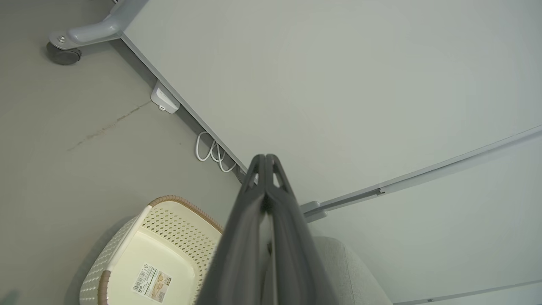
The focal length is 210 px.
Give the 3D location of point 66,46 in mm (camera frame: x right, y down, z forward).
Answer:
(-467, -228, 453)

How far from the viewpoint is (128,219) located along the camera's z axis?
47.6cm

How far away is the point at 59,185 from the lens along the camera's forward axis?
0.394 meters

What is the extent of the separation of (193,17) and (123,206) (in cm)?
51.6

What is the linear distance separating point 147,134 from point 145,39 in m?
0.281

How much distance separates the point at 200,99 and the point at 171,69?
12.5 cm

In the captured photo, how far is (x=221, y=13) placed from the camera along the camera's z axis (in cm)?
54.3

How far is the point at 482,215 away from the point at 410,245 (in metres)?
0.335

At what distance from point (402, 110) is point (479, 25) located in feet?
0.891

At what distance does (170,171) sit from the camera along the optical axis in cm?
63.4

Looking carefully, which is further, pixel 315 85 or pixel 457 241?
pixel 457 241

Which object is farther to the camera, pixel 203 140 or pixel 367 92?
pixel 203 140

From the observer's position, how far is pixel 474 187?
0.776 meters

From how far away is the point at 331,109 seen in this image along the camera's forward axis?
0.664 m

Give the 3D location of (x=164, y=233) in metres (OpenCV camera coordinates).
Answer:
(-0.255, 0.214, 0.498)

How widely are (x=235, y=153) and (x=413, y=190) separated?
2.393 ft

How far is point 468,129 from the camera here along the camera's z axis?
0.652m

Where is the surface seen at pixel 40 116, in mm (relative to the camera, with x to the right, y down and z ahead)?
(-478, -61, 410)

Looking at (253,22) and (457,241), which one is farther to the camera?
(457,241)

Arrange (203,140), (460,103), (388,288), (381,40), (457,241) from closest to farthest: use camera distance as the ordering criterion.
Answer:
1. (381,40)
2. (460,103)
3. (203,140)
4. (457,241)
5. (388,288)

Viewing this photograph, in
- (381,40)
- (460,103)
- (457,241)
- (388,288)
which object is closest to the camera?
(381,40)

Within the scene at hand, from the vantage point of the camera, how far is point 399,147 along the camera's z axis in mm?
717

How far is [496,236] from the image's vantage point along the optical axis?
91.5cm
